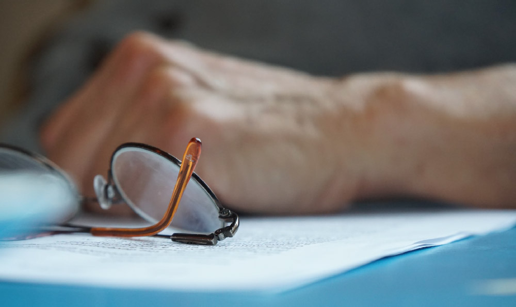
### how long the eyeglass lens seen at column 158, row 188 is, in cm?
4.5

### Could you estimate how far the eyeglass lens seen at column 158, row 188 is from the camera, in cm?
25.8

